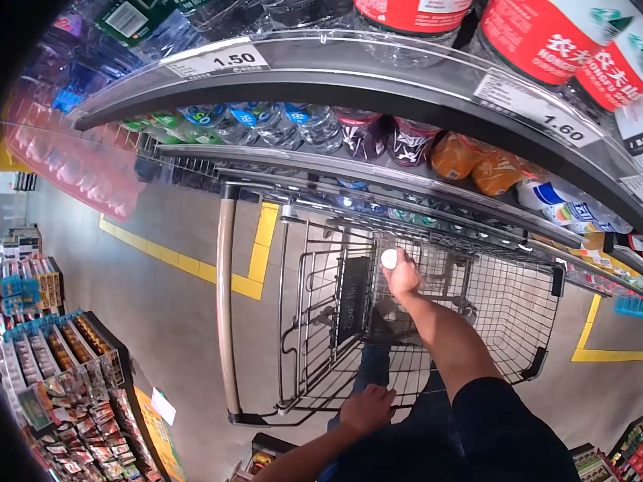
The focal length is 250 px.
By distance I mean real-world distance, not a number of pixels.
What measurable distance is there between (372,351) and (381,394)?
12.75 inches

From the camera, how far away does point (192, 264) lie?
1515mm

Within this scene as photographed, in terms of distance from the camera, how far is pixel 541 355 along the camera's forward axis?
0.397 meters

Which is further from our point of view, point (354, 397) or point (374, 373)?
point (374, 373)

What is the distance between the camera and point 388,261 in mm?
604

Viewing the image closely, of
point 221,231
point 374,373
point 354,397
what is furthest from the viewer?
point 374,373

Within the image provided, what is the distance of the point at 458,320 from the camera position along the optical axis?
13.50 inches

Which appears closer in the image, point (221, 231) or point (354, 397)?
point (221, 231)

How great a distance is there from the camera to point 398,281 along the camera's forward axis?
556 mm

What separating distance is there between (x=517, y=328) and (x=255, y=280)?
4.069 feet

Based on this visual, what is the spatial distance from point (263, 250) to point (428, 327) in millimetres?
1063

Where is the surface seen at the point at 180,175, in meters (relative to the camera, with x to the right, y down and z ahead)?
(-0.412, -0.190, 0.616)

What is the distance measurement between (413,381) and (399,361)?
0.138m

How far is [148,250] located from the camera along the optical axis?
1549 mm

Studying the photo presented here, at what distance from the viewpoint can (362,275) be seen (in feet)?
2.143

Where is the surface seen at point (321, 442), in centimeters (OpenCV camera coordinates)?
(-1.4, 38.2, 35.8)

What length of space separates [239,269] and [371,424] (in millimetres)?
1129

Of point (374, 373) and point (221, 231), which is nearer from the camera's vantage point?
point (221, 231)

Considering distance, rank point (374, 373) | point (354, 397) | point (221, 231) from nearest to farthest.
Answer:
point (221, 231), point (354, 397), point (374, 373)

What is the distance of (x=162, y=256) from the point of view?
60.68 inches

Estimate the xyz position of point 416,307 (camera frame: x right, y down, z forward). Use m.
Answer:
(0.191, 0.136, 0.464)

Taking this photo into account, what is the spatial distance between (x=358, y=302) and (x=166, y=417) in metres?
2.632

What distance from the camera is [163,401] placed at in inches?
67.13
